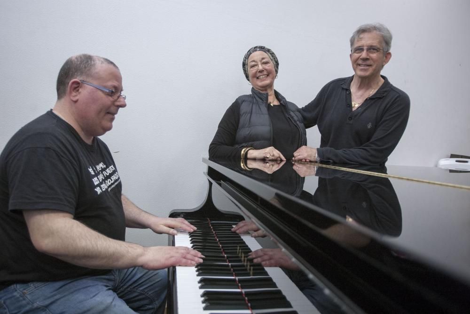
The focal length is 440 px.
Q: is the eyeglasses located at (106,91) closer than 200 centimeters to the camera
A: Yes.
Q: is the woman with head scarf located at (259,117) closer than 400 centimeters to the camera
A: Yes.
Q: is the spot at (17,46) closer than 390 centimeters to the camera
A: Yes.
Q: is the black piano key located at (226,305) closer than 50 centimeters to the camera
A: No.
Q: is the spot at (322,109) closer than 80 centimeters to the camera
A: No.
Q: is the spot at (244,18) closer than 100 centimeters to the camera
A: No.
